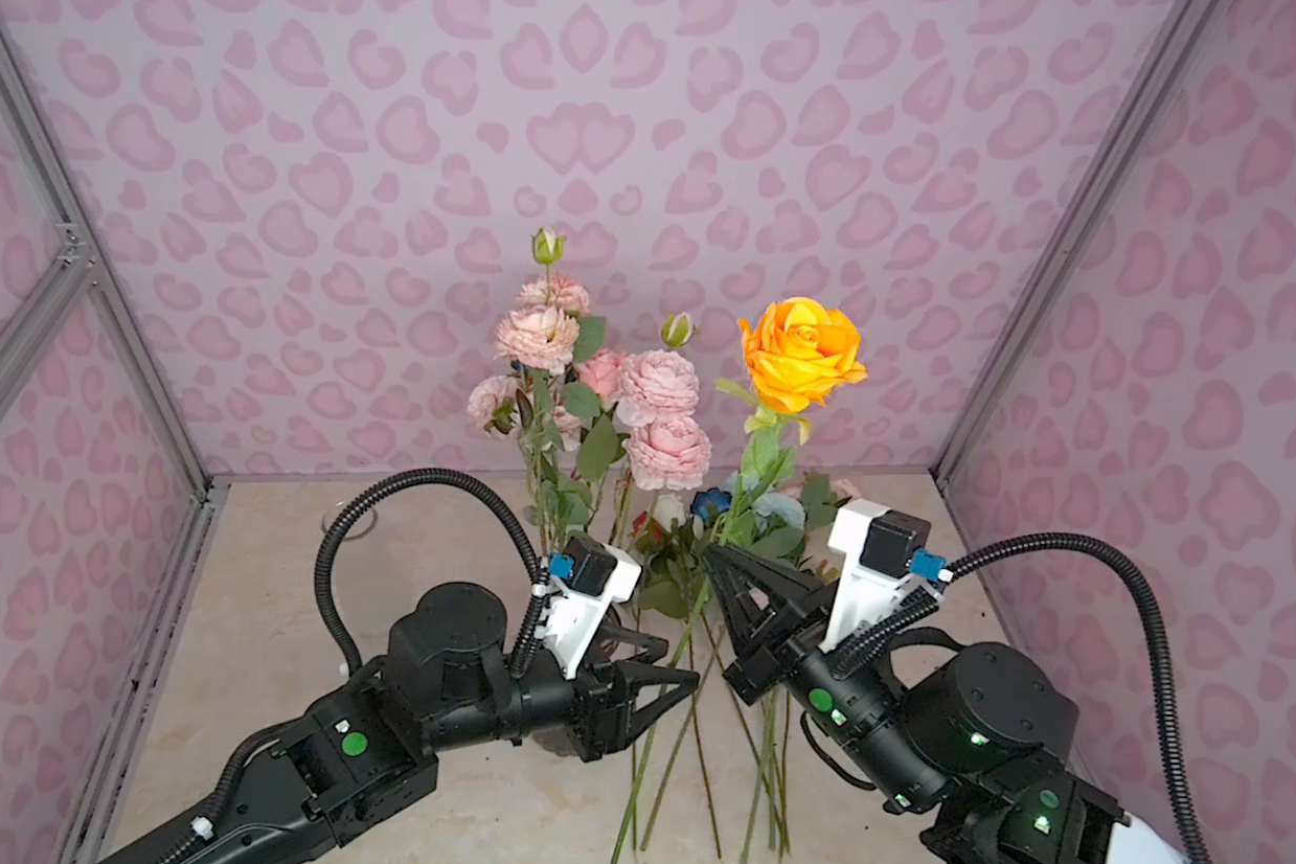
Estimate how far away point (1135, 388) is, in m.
0.90
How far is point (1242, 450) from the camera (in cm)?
76.8
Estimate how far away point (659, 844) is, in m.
0.87
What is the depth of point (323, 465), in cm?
125.9
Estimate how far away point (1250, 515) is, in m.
0.76
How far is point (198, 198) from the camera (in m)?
0.93
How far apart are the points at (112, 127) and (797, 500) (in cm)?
96.7
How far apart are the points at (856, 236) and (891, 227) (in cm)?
4.2
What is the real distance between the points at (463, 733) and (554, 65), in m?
0.72
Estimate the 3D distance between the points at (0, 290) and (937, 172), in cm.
105.8
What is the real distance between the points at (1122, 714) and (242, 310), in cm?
121.0
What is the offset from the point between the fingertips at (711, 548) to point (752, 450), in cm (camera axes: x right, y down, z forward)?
1.3, -6.4, -5.7
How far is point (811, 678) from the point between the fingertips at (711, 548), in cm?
11.4
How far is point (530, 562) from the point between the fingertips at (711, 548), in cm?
13.5
